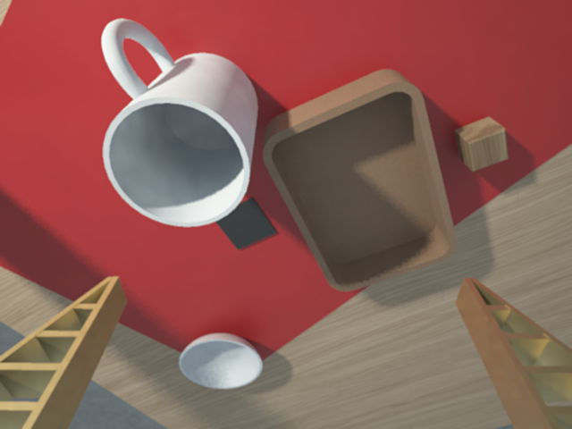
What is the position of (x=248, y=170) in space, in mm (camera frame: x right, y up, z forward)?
(-21, 25, 204)

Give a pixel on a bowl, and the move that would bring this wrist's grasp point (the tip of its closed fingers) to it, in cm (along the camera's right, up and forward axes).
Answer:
(221, 361), offset (-8.5, -16.7, 36.1)

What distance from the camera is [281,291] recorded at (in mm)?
412

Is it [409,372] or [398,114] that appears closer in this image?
[398,114]

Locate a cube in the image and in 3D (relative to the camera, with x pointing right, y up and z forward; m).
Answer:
(482, 144), at (0.153, 0.055, 0.286)

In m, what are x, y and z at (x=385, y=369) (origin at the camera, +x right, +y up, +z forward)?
(0.136, -0.212, 0.501)

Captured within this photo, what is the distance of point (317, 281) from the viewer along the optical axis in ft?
1.32

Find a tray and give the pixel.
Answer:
(363, 180)

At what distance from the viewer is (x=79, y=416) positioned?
1.88m

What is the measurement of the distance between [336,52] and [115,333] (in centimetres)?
40.2

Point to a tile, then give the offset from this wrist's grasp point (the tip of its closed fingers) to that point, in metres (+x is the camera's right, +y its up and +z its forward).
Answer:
(246, 224), offset (-0.040, 0.013, 0.242)

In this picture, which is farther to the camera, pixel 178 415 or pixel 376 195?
pixel 178 415

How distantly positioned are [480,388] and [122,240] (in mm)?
527

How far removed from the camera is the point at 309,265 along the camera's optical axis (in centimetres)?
39.1

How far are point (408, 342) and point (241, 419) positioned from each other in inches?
11.41

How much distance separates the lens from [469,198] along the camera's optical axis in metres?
0.35

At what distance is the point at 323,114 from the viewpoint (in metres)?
0.26

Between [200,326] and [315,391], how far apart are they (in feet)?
0.68

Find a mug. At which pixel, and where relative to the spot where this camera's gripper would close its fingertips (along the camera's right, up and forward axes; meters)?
(179, 140), offset (-0.089, 0.084, 0.187)

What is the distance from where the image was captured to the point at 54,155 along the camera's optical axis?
314 mm

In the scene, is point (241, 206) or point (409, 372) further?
point (409, 372)

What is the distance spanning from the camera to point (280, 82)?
11.17 inches
